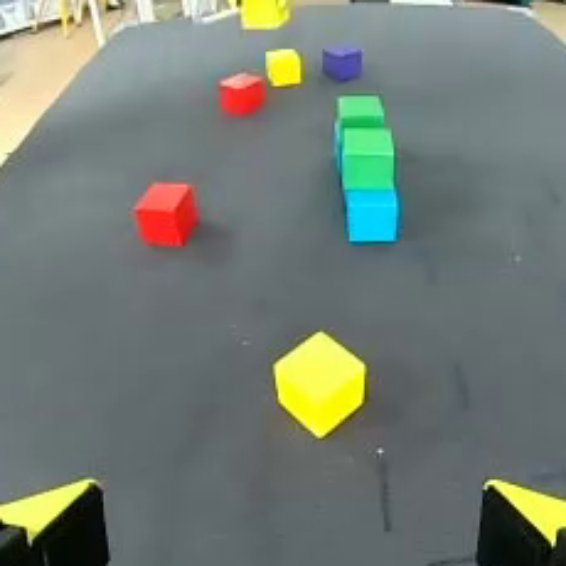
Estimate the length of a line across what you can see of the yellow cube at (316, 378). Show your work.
Physical size ≈ 4.0 cm
Opposite edges: (290, 352), (351, 413)
Apparent size = sqrt((351 - 290)^2 + (413 - 352)^2) = 86 px
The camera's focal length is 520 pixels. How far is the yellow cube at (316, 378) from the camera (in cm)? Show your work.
Distance from the camera = focal length * physical size / apparent size = 520 * 4.0 / 86 = 24.2 cm
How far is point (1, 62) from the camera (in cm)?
320.3
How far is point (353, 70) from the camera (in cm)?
50.3
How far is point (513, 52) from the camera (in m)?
0.566
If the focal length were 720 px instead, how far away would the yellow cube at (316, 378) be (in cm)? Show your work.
Distance from the camera = focal length * physical size / apparent size = 720 * 4.0 / 86 = 33.5 cm
